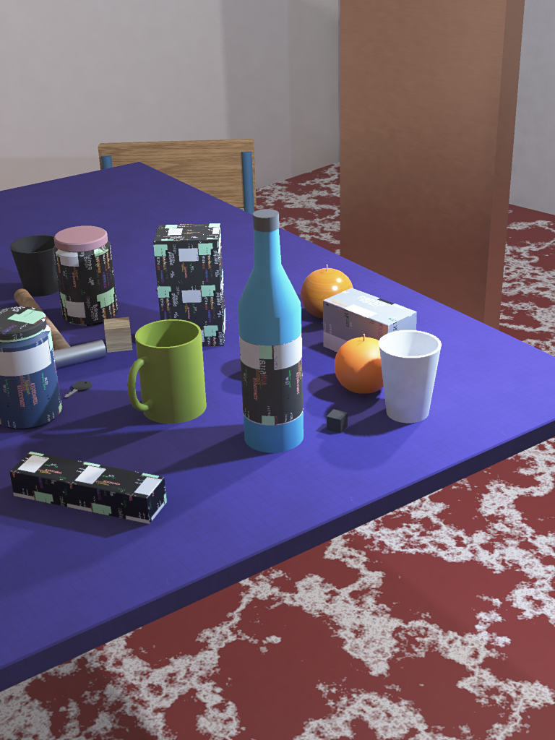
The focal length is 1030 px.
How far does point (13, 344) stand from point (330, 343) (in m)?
0.475

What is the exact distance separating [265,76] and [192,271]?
11.981 feet

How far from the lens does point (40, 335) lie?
131.6 centimetres

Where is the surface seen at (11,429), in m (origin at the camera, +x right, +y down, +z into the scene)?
(-0.351, 0.079, 1.359)

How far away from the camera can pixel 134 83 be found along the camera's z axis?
440.2 centimetres

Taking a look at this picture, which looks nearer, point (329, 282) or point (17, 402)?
point (17, 402)

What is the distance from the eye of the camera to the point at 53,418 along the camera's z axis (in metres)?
1.369

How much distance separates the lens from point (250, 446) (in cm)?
130.3

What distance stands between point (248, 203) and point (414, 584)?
1.119 m

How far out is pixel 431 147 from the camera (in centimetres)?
295.2

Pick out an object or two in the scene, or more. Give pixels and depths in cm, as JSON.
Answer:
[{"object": "cup", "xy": [36, 264], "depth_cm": 171.2}, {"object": "bottle", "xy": [270, 346], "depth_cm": 122.1}]

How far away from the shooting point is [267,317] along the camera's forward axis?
1203mm

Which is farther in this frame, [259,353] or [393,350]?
[393,350]

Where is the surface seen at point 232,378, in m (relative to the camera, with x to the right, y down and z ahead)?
(-0.064, 0.012, 1.468)

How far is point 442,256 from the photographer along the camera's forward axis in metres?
3.049

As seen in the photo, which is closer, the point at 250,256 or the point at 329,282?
the point at 329,282

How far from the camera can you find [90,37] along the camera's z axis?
164.46 inches

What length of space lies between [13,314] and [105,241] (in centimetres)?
30.3
